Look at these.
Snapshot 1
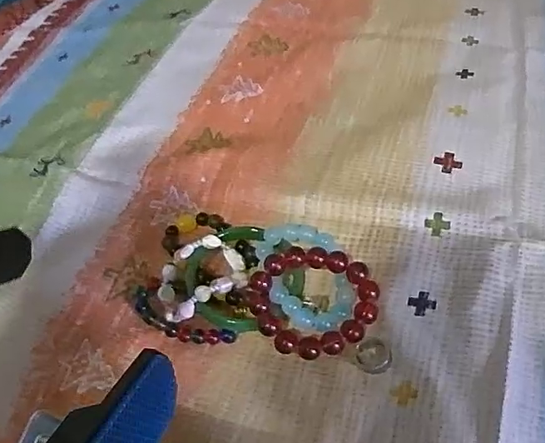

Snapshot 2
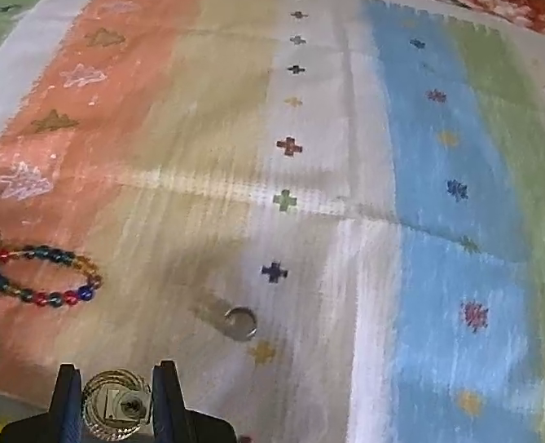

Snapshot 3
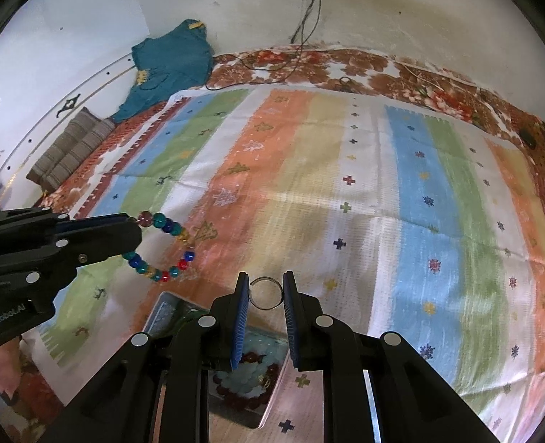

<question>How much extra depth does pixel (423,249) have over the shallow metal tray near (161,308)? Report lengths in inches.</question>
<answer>Approx. 2.1 inches</answer>
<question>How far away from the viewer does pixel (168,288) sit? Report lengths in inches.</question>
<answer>Approx. 10.4 inches</answer>
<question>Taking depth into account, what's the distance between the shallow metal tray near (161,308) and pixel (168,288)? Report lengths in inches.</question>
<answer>Approx. 2.7 inches</answer>
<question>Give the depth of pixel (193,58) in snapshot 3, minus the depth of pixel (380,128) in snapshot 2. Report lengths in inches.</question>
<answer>11.3 inches</answer>
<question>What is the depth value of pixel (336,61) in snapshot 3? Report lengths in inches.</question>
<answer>Approx. 24.8 inches</answer>
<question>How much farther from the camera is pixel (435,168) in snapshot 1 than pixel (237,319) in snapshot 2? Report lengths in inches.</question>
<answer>2.2 inches</answer>
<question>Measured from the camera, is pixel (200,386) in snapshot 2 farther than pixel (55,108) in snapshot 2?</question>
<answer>Nope</answer>
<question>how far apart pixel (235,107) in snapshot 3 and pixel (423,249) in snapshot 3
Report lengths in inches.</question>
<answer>Approx. 20.7 inches</answer>
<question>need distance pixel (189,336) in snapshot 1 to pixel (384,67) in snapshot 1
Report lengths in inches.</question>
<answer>Approx. 11.2 inches</answer>
